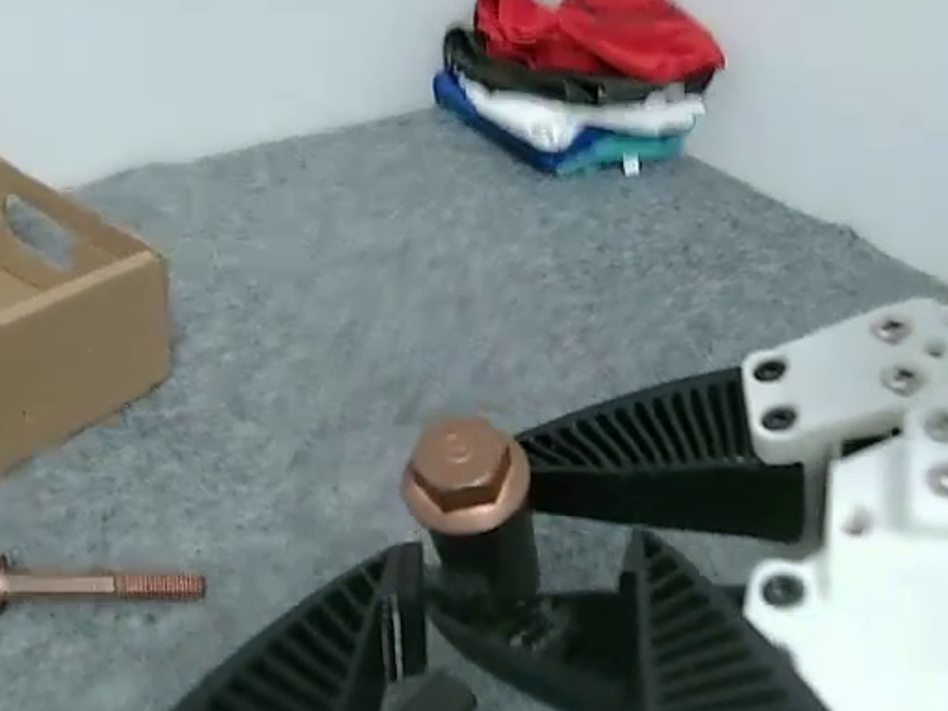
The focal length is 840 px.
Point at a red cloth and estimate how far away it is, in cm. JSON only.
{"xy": [614, 26], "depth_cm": 65.5}
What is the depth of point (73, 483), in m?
0.336
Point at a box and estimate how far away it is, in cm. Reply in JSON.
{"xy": [65, 338], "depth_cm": 32.4}
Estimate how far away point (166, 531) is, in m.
0.327
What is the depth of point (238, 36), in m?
0.536
